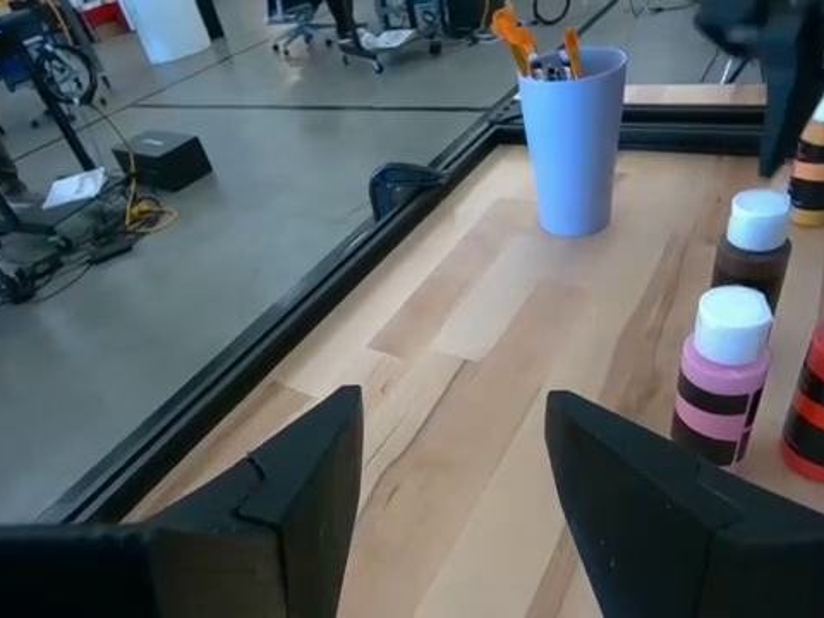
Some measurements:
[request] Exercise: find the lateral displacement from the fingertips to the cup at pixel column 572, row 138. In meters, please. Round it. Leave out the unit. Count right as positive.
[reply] +0.11
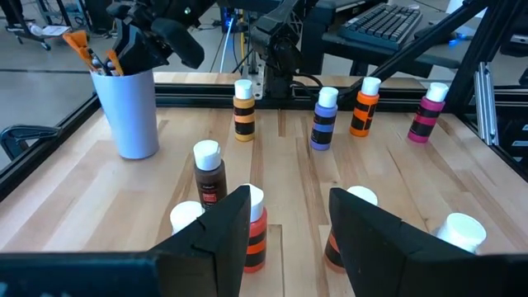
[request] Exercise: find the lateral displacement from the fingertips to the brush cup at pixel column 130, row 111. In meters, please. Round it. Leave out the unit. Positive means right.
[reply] -0.19
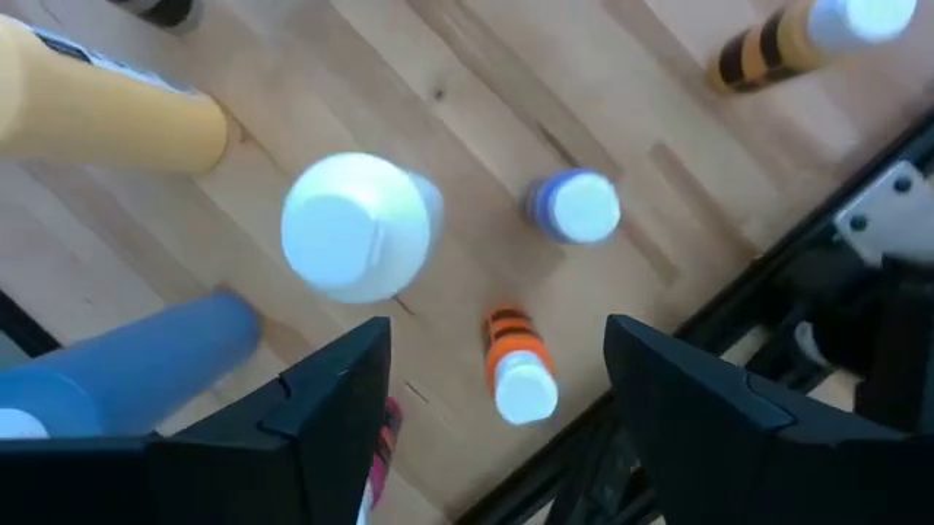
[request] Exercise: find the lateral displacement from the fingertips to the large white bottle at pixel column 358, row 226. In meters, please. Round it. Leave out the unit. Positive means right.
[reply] -0.04
